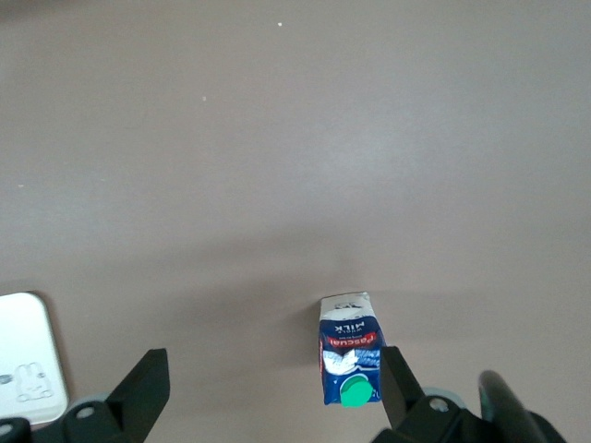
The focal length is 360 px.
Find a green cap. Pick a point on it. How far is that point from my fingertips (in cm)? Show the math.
Where the fingertips would meet: pixel (274, 352), depth ≈ 16.4 cm
Green cap: pixel (355, 389), depth ≈ 38.0 cm
Ahead = object depth − fingertip depth = 38.0 − 16.4 = 21.6 cm
Right of the fingertips ≈ 7.3 cm
Down from the fingertips ≈ 11.9 cm
Distance = √(ahead² + right² + down²) = √(21.6² + 7.3² + 11.9²) = 25.7 cm
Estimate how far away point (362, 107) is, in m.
0.517
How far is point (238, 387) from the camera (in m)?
0.573
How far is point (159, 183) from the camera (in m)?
0.543
